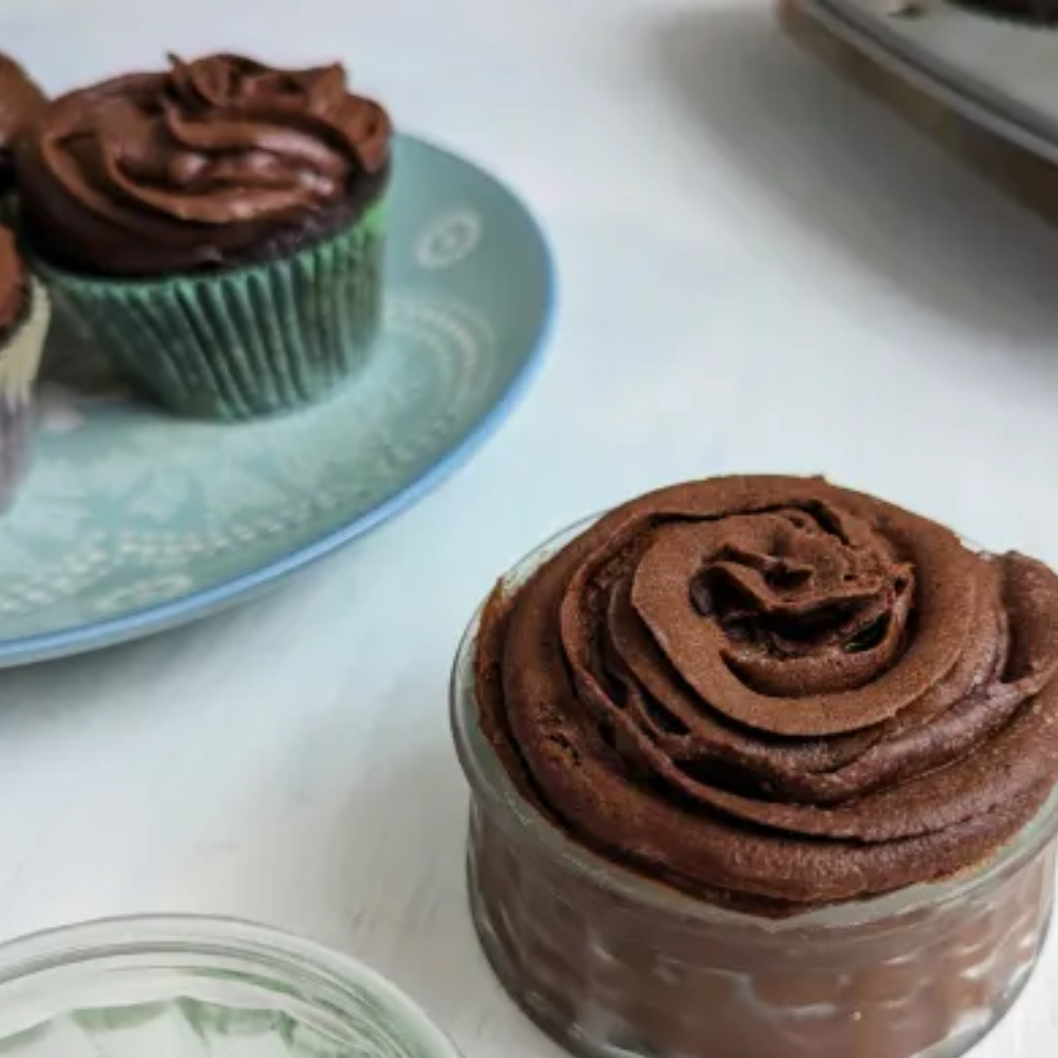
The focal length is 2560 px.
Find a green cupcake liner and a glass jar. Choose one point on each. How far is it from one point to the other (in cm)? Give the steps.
Green cupcake liner: at (240, 326), depth ≈ 46.5 cm
Glass jar: at (744, 967), depth ≈ 33.8 cm
Offset across the image ≈ 13.7 cm
Depth offset = 46.5 - 33.8 = 12.7 cm
Straight-line distance = √(offset across the image² + depth offset²) = √(13.7² + 12.7²) = 18.7 cm
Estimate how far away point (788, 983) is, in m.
0.343
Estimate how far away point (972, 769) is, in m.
0.337
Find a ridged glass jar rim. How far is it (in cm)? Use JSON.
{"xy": [679, 902], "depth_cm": 33.3}
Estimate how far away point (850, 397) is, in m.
0.496
